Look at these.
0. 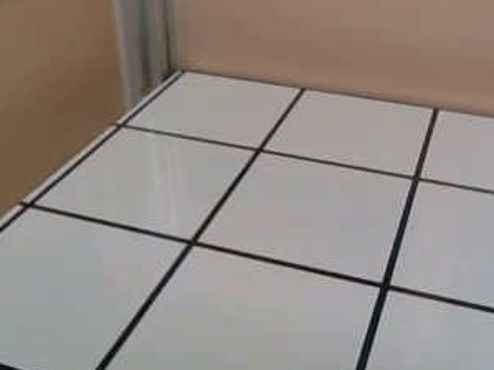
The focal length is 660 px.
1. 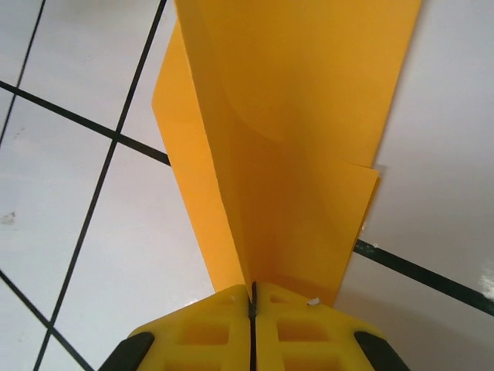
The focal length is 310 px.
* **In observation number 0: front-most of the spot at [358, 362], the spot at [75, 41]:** The spot at [358, 362].
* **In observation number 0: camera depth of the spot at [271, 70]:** 53.6 centimeters.
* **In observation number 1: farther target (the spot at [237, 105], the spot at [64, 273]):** The spot at [64, 273].
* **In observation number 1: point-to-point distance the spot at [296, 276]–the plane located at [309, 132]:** 4.6 centimeters.
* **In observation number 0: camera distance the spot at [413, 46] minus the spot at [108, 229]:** 13.0 centimeters.
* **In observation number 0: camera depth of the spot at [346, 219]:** 35.7 centimeters.
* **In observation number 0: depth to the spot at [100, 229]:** 35.3 centimeters.
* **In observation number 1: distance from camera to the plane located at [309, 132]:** 9.8 centimeters.
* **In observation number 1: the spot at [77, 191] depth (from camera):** 15.0 centimeters.
